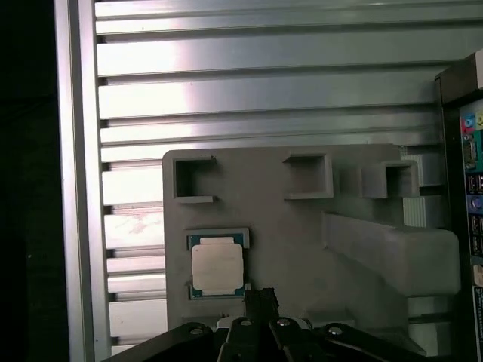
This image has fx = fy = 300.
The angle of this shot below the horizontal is 86°.
